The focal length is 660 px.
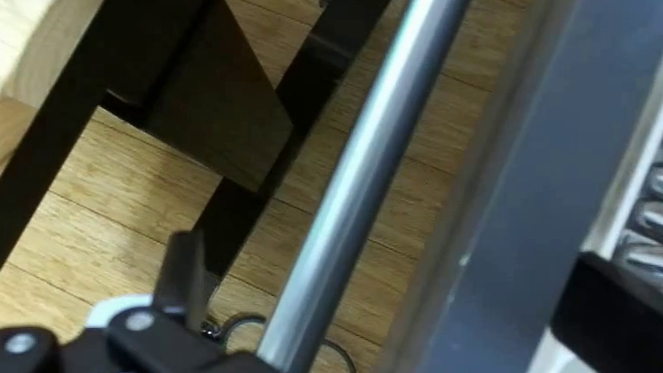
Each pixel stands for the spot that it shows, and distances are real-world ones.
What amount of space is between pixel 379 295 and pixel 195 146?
0.553 metres

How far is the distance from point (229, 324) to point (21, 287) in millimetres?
352

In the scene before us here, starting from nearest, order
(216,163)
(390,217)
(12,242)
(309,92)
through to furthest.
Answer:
(12,242) → (216,163) → (309,92) → (390,217)

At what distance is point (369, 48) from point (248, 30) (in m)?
0.194

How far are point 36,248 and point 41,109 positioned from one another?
858 millimetres

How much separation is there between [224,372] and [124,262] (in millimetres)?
983

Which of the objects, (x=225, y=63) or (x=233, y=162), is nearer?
(x=225, y=63)

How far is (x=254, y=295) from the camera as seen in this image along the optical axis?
3.319 feet

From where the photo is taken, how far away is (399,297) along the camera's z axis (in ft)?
3.257

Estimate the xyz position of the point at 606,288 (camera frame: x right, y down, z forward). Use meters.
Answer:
(0.057, 0.021, 0.146)

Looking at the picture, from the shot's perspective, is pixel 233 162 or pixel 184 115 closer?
pixel 184 115

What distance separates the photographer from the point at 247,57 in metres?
0.510

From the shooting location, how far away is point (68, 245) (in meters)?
1.025

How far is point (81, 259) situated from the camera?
1022mm

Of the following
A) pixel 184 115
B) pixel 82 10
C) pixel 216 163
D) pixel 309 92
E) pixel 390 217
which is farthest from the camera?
pixel 390 217

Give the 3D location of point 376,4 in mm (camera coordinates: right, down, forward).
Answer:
(60, -251, 922)

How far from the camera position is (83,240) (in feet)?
3.362

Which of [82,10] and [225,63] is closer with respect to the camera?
[82,10]

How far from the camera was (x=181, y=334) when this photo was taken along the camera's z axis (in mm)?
109

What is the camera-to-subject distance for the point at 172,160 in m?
1.029

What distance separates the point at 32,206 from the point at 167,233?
0.728 metres

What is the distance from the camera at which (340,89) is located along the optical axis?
3.360 ft

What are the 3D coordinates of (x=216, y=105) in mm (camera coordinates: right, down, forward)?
(-89, -62, 501)
